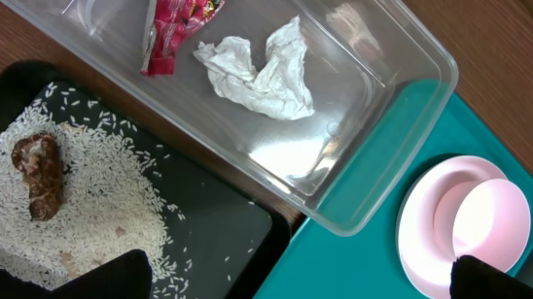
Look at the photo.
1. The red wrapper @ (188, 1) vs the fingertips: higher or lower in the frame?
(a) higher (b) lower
a
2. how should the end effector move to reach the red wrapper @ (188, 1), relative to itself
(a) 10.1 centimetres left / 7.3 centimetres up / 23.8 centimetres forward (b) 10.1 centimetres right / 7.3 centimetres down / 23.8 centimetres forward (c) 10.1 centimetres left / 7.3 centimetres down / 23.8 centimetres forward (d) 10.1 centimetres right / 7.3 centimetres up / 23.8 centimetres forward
a
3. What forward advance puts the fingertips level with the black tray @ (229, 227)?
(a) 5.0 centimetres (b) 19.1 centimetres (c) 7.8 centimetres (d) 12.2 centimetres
b
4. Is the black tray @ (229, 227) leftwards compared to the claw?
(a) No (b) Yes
b
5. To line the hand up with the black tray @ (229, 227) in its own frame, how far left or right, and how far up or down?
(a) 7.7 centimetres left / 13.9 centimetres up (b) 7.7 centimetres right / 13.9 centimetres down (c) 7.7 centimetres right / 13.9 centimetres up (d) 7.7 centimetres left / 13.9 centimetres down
d
